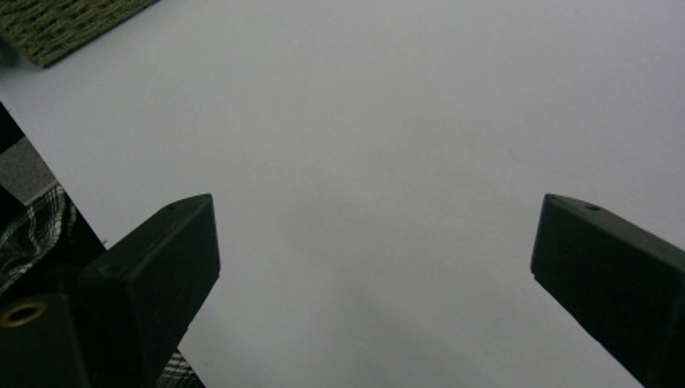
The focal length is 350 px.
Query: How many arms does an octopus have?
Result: An octopus has eight arms.
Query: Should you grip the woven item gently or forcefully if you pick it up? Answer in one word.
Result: Gently
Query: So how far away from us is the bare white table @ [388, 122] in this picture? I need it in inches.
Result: 9.5 inches.
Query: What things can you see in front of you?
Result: White surface, green woven item, plaid fabric, dark gripper jaws
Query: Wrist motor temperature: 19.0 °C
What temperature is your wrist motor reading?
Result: My wrist motor is reading 19.0 °C.
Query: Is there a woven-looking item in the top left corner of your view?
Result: Yes, there is.
